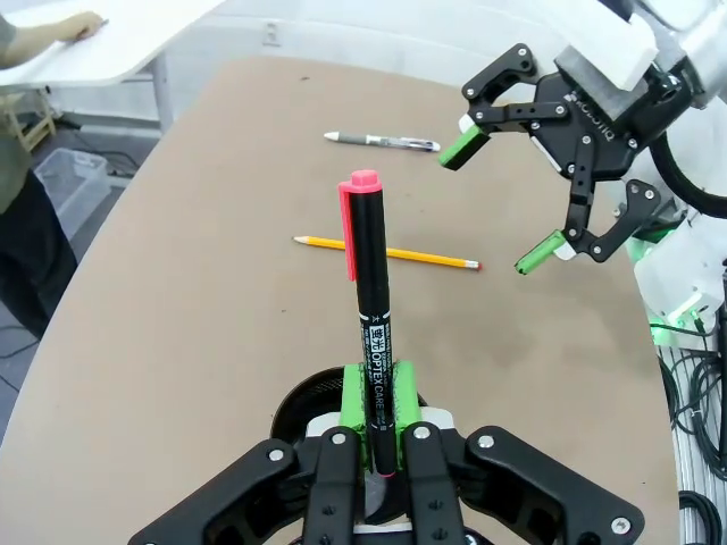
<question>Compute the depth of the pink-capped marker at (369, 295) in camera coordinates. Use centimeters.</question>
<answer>11.3 centimeters</answer>
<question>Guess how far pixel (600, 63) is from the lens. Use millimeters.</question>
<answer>128 millimeters</answer>
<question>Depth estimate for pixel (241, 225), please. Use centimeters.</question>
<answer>37.6 centimeters</answer>
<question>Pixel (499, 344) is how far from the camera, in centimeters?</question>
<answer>34.1 centimeters</answer>
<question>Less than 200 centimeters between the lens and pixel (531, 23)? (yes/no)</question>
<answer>yes</answer>
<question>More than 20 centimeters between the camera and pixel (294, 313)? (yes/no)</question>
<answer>yes</answer>
